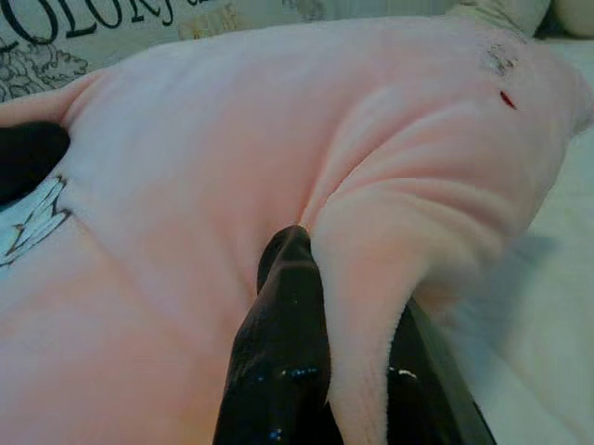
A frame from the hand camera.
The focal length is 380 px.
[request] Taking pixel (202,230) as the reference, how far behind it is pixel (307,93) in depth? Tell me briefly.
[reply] Pixel (307,93) sits 23 mm further back.
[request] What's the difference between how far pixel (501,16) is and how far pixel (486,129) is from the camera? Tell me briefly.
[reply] I'd say 735 mm.
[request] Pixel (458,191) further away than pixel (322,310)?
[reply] Yes.
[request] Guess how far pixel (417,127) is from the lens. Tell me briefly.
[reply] That's 115 mm.
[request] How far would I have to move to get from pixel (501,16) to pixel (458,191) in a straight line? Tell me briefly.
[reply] Somewhere around 979 mm.
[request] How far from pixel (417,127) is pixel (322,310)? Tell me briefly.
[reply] Straight line: 76 mm.
